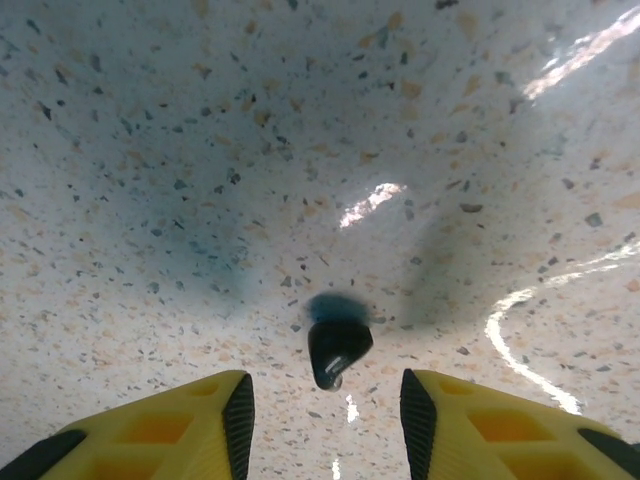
Q: What is the distance between point (55, 47) and point (522, 105), measured point to point (cm)?
A: 7.9 centimeters.
Q: When you look at this picture and think about how far things are from the camera, which would you say is nearer, point (454, 304) or point (522, 105)?
A: Point (522, 105).
Q: distance camera point (472, 265)
I need it in cm.
A: 8.4 centimeters.
Q: Calculate the distance from point (478, 292) to point (454, 304). I need it in cm.
A: 0.7 centimeters.
